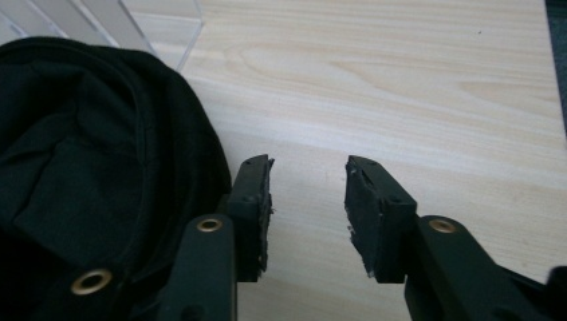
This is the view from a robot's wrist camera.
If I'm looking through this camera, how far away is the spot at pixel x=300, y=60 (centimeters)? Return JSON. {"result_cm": 21.6}
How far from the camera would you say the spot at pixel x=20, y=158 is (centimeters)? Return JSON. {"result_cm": 13.9}
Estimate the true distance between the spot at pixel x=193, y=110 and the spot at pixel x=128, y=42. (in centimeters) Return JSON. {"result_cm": 9.7}
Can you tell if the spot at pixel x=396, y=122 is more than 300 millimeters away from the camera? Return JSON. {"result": false}
